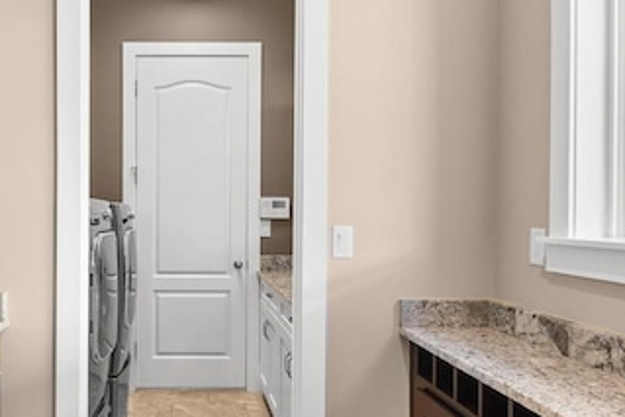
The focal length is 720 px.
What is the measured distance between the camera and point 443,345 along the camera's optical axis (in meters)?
2.20

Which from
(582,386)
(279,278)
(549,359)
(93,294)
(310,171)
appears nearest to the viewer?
(582,386)

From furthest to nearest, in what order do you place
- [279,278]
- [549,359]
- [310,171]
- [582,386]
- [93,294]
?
[279,278] > [93,294] > [310,171] > [549,359] > [582,386]

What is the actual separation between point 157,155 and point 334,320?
257 cm

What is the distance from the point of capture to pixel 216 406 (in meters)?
4.42

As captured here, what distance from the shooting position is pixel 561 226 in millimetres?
2184

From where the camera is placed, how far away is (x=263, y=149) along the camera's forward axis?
4.83 m

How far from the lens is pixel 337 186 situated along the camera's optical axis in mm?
2510

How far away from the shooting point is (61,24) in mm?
2329

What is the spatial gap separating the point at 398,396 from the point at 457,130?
3.09 feet

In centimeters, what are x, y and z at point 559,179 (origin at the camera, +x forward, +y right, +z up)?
(219, 69, 8)

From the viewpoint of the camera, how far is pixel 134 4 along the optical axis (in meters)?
4.69

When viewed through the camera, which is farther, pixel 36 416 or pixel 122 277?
pixel 122 277

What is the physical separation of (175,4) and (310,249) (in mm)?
2868

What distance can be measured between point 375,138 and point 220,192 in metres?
2.39

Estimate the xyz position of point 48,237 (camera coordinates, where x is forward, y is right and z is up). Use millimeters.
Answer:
(2345, -902, -100)

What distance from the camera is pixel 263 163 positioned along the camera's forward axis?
4.83 metres

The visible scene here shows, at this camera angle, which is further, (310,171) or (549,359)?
(310,171)

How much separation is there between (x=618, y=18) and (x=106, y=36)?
3398 mm

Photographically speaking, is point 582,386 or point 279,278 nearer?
point 582,386

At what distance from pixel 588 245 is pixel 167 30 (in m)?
3.45

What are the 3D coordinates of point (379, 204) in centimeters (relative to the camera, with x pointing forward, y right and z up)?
(254, 22, 1)

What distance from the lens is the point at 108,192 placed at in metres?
4.66
